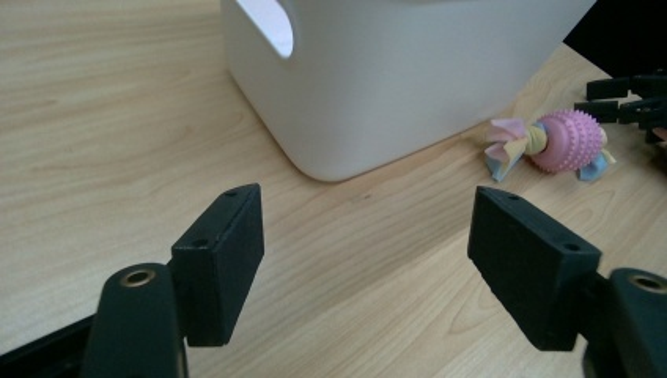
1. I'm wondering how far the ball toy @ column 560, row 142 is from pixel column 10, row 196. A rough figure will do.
About 0.40 metres.
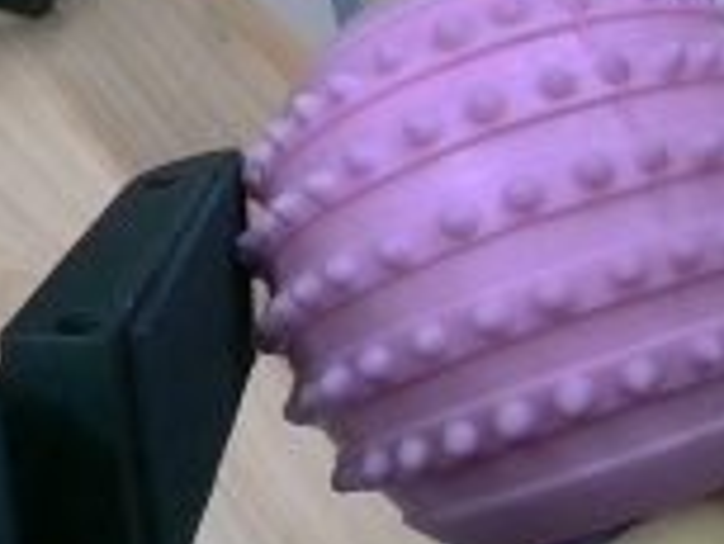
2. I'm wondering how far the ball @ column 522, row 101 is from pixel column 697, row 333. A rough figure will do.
About 0.02 metres.
